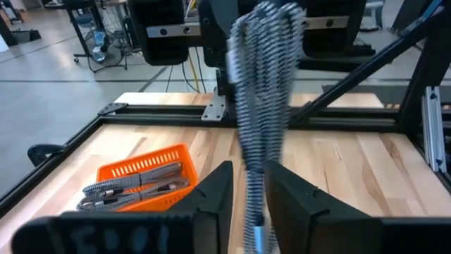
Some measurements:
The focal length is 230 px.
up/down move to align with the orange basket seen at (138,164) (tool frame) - 142 millimeters down.
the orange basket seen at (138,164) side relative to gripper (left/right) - Left.
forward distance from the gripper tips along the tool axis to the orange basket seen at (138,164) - 260 millimeters.
